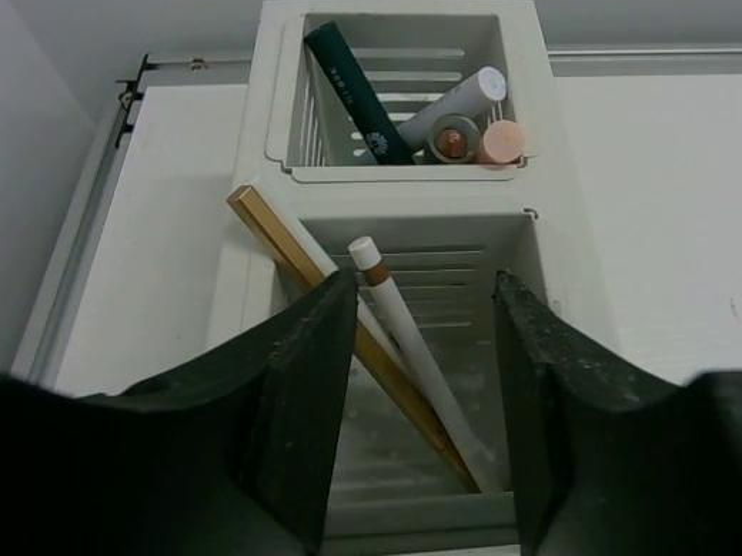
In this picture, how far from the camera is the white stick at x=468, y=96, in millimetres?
approx. 196 millimetres
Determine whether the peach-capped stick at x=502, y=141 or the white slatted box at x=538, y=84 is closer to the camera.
the peach-capped stick
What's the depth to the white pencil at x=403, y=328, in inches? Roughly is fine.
approx. 7 inches
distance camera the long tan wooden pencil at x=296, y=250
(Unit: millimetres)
approx. 151 millimetres
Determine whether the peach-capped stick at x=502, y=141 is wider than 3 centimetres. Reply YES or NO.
NO
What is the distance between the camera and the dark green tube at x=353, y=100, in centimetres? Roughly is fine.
approx. 21 centimetres
